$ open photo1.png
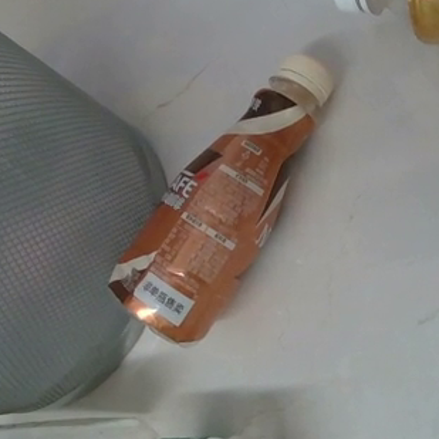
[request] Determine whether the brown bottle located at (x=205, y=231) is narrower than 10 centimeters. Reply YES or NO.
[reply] YES.
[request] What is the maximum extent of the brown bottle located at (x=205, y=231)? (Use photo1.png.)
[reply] 16.3 centimeters.
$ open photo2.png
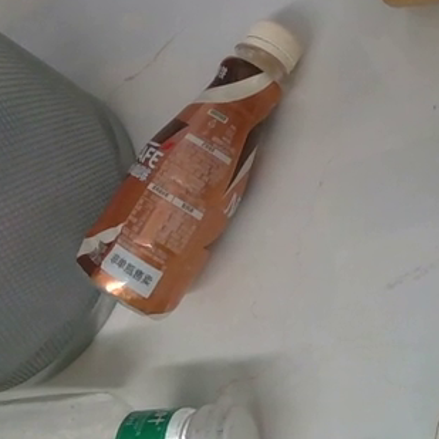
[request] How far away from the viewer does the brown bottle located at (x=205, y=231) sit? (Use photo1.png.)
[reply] 27.2 centimeters.
